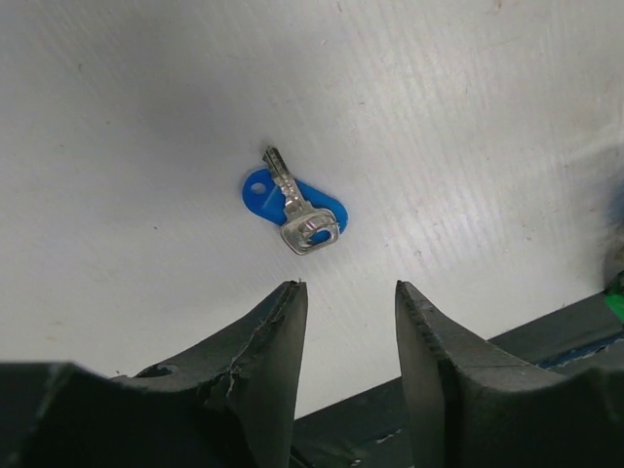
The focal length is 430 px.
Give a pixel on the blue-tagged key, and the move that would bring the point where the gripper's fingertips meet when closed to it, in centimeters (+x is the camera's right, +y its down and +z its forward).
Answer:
[293,203], offset (-2.1, -3.3, 3.3)

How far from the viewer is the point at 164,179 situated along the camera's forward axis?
17.2 cm

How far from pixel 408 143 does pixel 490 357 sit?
0.373ft

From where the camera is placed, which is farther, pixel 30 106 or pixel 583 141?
pixel 583 141

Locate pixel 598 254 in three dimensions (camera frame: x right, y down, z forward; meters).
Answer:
(0.163, 0.012, 0.225)

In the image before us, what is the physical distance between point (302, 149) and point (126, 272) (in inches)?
3.83

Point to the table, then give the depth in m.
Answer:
(81, 146), 0.162 m

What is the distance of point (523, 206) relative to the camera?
7.82 inches

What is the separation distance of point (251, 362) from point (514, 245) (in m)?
0.179

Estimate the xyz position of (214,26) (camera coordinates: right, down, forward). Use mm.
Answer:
(-32, -68, 142)

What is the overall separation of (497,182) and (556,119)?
3.6 cm

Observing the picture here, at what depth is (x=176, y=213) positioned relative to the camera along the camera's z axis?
18.1cm

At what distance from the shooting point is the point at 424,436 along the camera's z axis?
86mm

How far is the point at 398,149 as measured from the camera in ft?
0.572

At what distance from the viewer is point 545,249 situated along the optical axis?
217 mm

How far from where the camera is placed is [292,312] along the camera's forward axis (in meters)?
0.117

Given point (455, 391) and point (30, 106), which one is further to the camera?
point (30, 106)

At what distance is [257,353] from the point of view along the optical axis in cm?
8.5

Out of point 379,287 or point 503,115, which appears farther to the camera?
point 379,287
